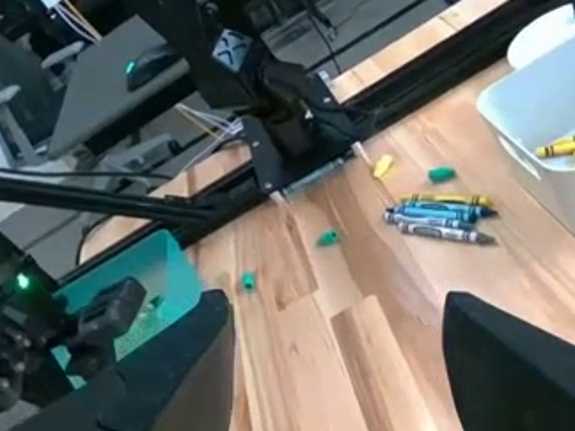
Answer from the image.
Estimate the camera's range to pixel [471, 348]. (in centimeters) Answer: 9.2 cm
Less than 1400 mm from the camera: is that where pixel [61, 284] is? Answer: yes
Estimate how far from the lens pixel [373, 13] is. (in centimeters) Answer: 302.8 cm
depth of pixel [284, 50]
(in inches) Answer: 129.5 in
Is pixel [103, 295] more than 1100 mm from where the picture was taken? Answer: no
